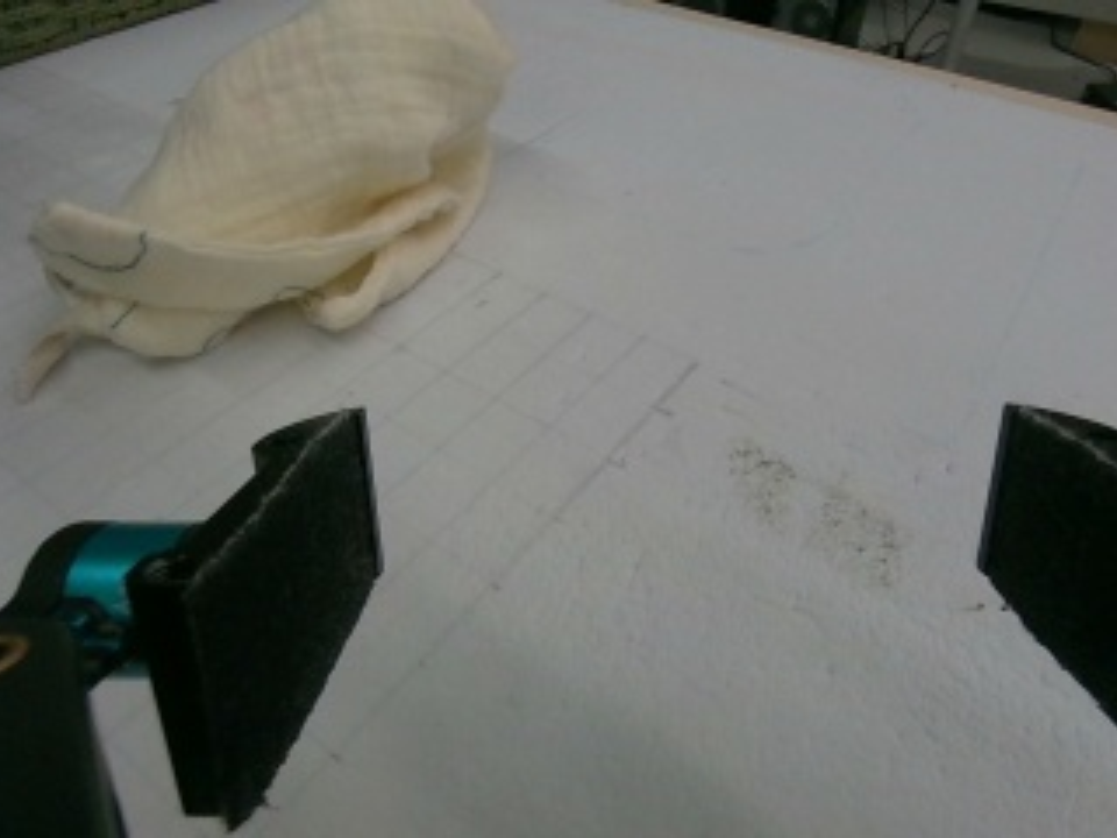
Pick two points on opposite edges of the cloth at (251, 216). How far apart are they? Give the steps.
Real span ≈ 18.4 cm
Edges: (22, 370), (507, 46)
Span in the image = √((507 − 22)² + (370 − 46)²) = 583 px
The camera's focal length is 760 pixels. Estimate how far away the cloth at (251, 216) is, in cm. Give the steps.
Depth = focal length × real span ÷ span in the image = 760 × 18.4 ÷ 583 = 24.0 cm
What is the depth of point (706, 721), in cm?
15.6
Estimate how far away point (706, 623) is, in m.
0.172
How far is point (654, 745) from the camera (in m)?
0.152
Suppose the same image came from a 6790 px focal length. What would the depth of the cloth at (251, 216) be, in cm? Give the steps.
Depth = focal length × real span ÷ span in the image = 6790 × 18.4 ÷ 583 = 214.3 cm
